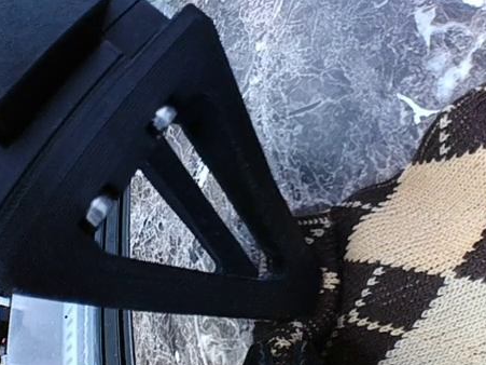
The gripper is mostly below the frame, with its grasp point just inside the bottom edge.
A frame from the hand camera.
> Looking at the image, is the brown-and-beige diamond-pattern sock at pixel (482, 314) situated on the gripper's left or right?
right
